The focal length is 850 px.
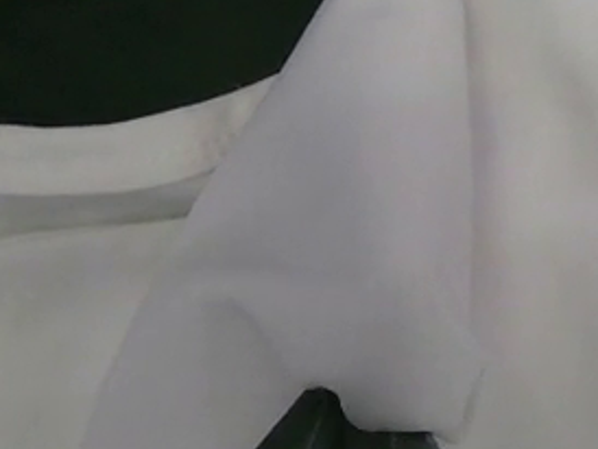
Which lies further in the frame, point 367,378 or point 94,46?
point 94,46

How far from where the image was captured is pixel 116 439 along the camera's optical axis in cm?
16.9

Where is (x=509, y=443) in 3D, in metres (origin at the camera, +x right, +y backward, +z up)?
(0.040, -0.157, -0.042)

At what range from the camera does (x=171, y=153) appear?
0.182 m

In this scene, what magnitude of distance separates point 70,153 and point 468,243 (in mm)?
87

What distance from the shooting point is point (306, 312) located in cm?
14.1

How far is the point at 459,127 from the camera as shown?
0.148 m

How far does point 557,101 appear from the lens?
0.157m

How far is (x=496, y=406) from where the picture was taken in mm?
158

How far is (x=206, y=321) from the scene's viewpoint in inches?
6.14

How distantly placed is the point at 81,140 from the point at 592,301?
108 mm

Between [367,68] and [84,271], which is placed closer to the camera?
[367,68]

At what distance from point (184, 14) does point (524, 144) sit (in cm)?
7.8

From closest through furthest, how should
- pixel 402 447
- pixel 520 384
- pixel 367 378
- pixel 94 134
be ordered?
pixel 402 447
pixel 367 378
pixel 520 384
pixel 94 134

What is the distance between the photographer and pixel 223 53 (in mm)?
186

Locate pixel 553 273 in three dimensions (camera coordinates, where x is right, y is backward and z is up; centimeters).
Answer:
(4.8, -15.6, -0.9)

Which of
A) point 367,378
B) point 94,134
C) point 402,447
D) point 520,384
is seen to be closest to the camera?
point 402,447

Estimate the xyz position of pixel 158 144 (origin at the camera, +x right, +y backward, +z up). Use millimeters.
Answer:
(-29, -183, 16)

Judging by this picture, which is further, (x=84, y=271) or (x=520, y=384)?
(x=84, y=271)

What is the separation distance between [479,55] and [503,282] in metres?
0.043

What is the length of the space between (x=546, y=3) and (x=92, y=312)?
0.114 meters

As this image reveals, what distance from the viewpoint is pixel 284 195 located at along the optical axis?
0.494 feet

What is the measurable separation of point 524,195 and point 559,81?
0.073ft
